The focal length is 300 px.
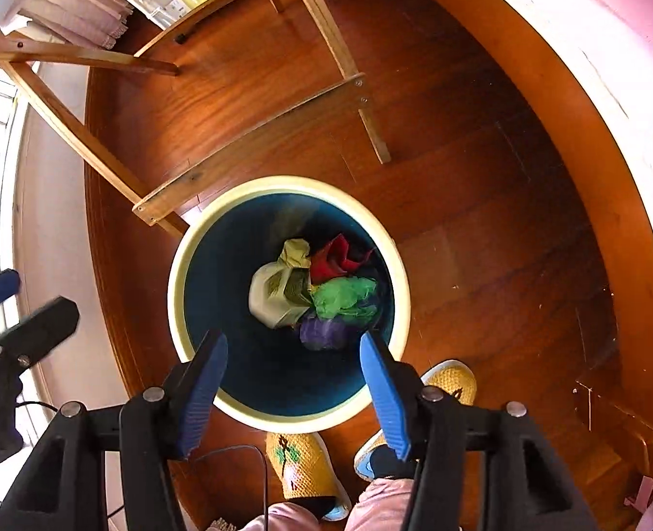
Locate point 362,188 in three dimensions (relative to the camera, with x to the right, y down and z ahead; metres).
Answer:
(0.065, -0.133, 0.506)

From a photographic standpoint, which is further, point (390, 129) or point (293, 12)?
point (293, 12)

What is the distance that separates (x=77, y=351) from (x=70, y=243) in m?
0.272

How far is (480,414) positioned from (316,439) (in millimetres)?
509

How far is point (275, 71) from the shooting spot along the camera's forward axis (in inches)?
22.68

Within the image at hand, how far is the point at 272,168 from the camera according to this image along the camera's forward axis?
547 mm

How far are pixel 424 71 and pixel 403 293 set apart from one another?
0.480 metres

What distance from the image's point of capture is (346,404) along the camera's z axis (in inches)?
10.06

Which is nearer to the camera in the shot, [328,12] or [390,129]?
[328,12]

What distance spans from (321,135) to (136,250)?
1.716 ft

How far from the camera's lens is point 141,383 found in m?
0.579

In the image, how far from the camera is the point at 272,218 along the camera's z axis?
13.48 inches

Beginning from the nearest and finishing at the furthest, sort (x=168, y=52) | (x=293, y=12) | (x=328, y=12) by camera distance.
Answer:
1. (x=328, y=12)
2. (x=293, y=12)
3. (x=168, y=52)

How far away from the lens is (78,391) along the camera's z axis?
0.400 m

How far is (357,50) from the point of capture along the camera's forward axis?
1.696ft

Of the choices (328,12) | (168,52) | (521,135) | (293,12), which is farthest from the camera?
(168,52)

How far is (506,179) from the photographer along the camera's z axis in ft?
1.439

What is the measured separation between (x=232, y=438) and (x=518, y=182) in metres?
0.775

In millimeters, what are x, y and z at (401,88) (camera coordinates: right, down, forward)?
(153, -336, 491)

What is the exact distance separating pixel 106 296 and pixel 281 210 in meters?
0.560

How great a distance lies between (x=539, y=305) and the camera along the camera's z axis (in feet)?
1.387

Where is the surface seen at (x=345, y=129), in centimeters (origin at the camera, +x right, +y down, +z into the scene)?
(4.0, -25.1, 51.7)
